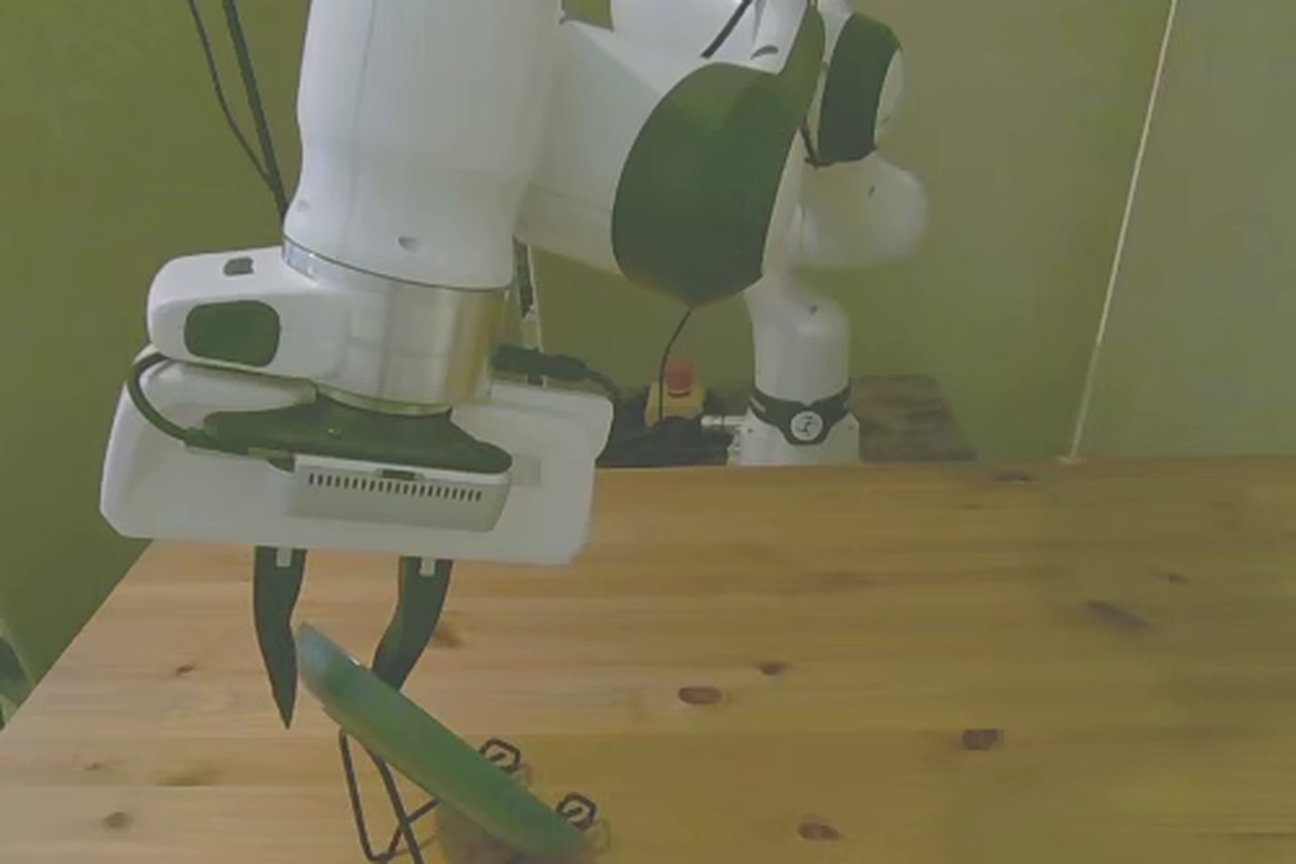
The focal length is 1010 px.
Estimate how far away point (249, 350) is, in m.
0.360
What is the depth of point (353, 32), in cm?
32.6
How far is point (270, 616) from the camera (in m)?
0.437
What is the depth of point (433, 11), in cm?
32.1
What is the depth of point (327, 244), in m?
0.354
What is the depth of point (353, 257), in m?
0.364
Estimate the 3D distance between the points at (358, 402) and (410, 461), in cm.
4.0
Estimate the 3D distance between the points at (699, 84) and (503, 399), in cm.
14.6
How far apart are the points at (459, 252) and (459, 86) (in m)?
0.055
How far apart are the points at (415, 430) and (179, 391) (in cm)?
8.6
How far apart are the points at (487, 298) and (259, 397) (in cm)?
9.3
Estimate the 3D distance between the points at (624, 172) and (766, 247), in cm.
6.5
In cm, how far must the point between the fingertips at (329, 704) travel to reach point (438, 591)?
8.3
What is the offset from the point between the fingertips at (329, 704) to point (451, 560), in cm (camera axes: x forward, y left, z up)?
-2.9, -6.4, 7.0
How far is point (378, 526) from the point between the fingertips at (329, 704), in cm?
10.8
